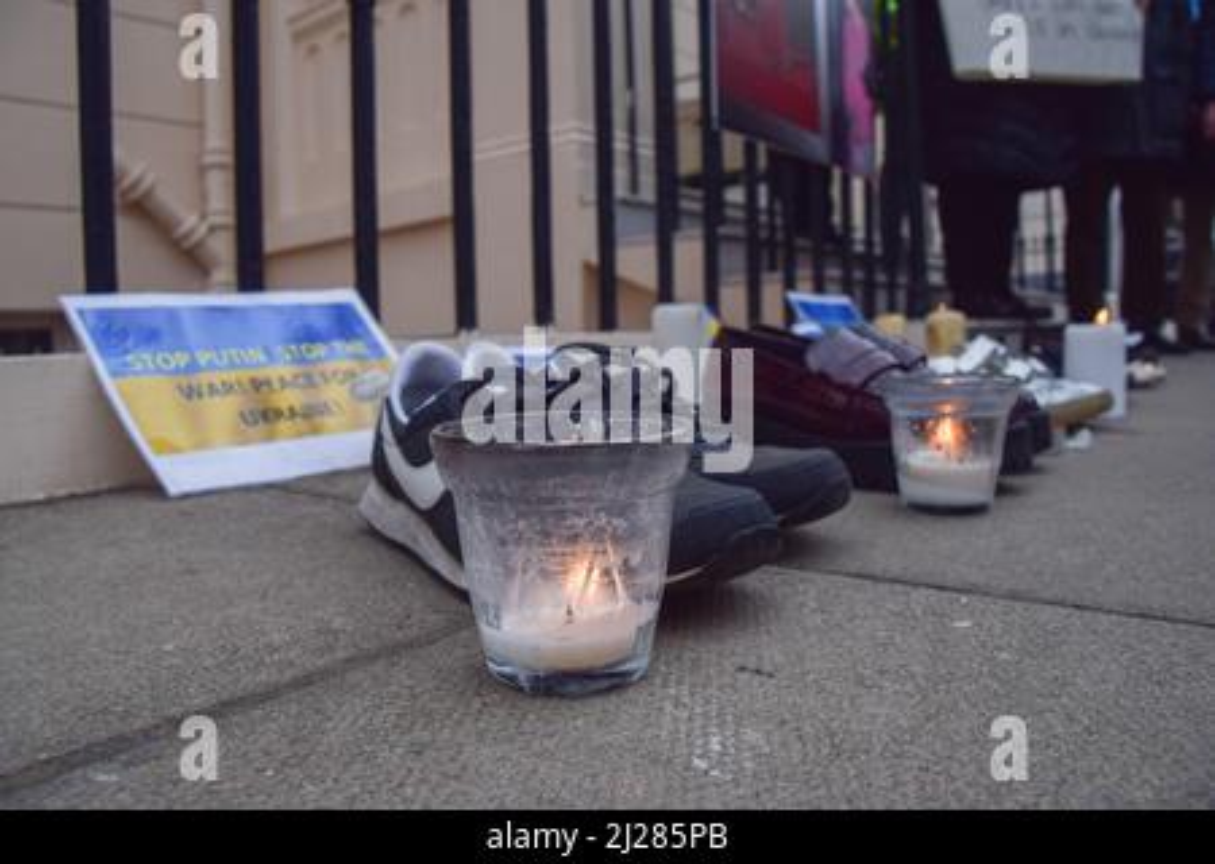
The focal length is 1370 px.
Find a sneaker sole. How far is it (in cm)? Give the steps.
Location: (452, 573)
Endpoints: (365, 519), (770, 562)
Apparent span = sqrt((770 - 365)^2 + (562 - 519)^2) = 407 px
Physical span: about 23.7 cm
Distance = focal length * physical span / apparent span = 1370 * 23.7 / 407 = 79.8 cm
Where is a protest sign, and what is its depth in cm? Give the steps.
Location: (238, 382)
Endpoints: (93, 363), (379, 398)
Apparent span = sqrt((379 - 93)^2 + (398 - 363)^2) = 288 px
Physical span: about 23.1 cm
Distance = focal length * physical span / apparent span = 1370 * 23.1 / 288 = 109.9 cm
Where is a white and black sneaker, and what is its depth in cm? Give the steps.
Location: (430, 506)
Endpoints: (376, 436), (776, 554)
Apparent span = sqrt((776 - 376)^2 + (554 - 436)^2) = 417 px
Physical span: about 23.9 cm
Distance = focal length * physical span / apparent span = 1370 * 23.9 / 417 = 78.5 cm
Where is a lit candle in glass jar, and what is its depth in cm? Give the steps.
Location: (573, 622)
Endpoints: (487, 646), (654, 603)
Apparent span = sqrt((654 - 487)^2 + (646 - 603)^2) = 172 px
Physical span: about 7.7 cm
Distance = focal length * physical span / apparent span = 1370 * 7.7 / 172 = 61.3 cm
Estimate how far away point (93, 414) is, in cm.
103.4
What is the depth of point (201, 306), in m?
1.109
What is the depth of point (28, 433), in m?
0.997
